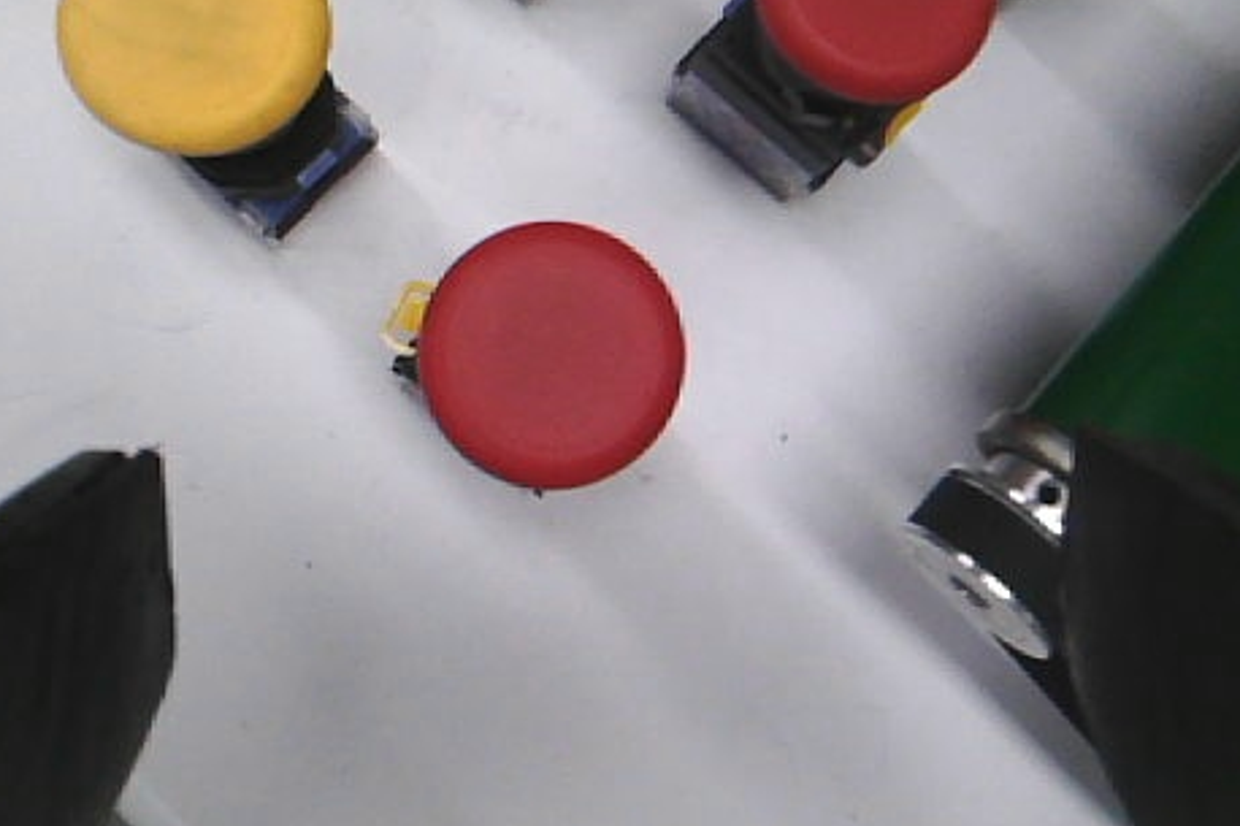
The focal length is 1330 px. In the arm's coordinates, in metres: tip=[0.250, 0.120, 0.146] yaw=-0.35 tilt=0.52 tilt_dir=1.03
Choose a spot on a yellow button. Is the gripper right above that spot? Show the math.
Yellow button: pixel (196, 14)
Going straight down, the gripper lands at: (508, 515)
Gap right in the picture ≈ -0.052 m
Gap up in the picture ≈ 0.073 m
Picture right, in the arm's axes = (cos(yaw), sin(yaw)) = (cos(-0.35), sin(-0.35)) = (0.939, -0.343)
Picture up, in the arm's axes = (-sin(yaw), cos(yaw)) = (0.343, 0.939)
Move = gap right × picture right + gap up × picture up = -0.052 × (0.939, -0.343) + 0.073 × (0.343, 0.939) = (-0.024, 0.086) m
Target = tip + move = (0.250, 0.120) + (-0.024, 0.086) = (0.226, 0.206) m
Length of the move = √((-0.024)² + 0.086²) = 0.089 m
Lined up (within 0.02 m)? 0.089 ≥ 0.02, so no
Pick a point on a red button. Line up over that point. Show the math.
Red button: pixel (550, 348)
Going straight down, the gripper lands at: (508, 515)
Gap right in the picture ≈ 0.001 m
Gap up in the picture ≈ 0.027 m
Picture right, in the arm's axes = (cos(yaw), sin(yaw)) = (cos(-0.35), sin(-0.35)) = (0.939, -0.343)
Picture up, in the arm's axes = (-sin(yaw), cos(yaw)) = (0.343, 0.939)
Move = gap right × picture right + gap up × picture up = 0.001 × (0.939, -0.343) + 0.027 × (0.343, 0.939) = (0.010, 0.025) m
Target = tip + move = (0.250, 0.120) + (0.010, 0.025) = (0.260, 0.145) m
Length of the move = √(0.010² + 0.025²) = 0.027 m
Lined up to begin with (within 0.02 m)? 0.027 ≥ 0.02, so no
